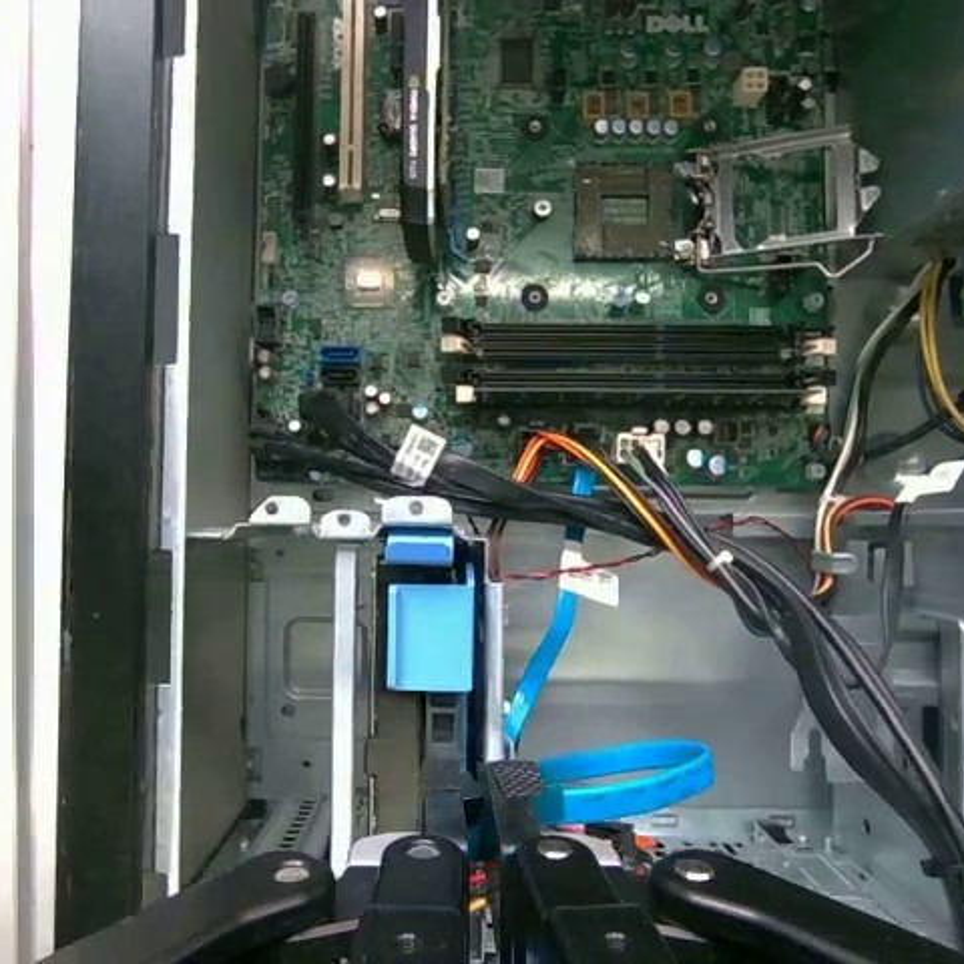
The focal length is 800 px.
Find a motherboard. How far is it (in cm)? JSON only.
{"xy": [589, 223], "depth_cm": 34.0}
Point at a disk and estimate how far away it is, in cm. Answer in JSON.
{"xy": [432, 625], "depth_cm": 19.7}
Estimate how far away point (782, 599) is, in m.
0.269
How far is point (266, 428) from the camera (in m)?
0.314
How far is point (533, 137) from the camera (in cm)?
34.3
